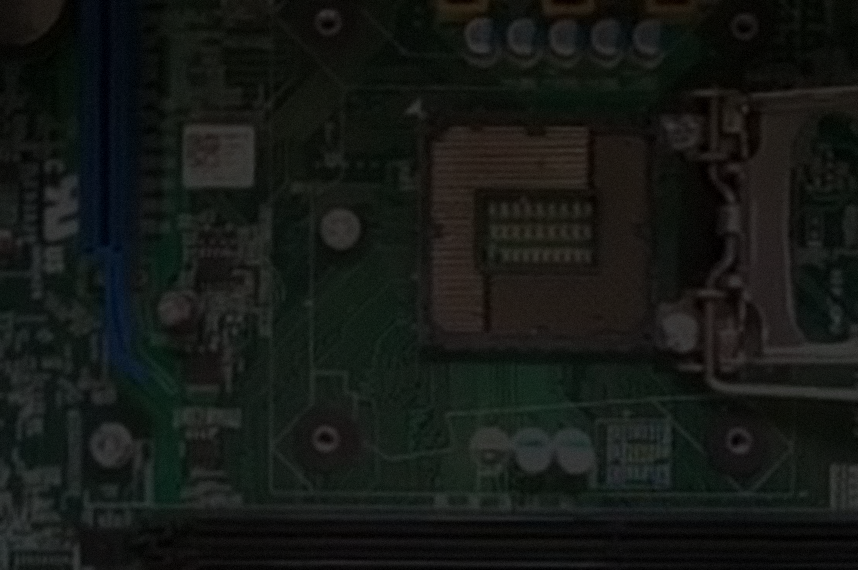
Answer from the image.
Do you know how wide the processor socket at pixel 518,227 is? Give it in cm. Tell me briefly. Maybe 4.0 cm.
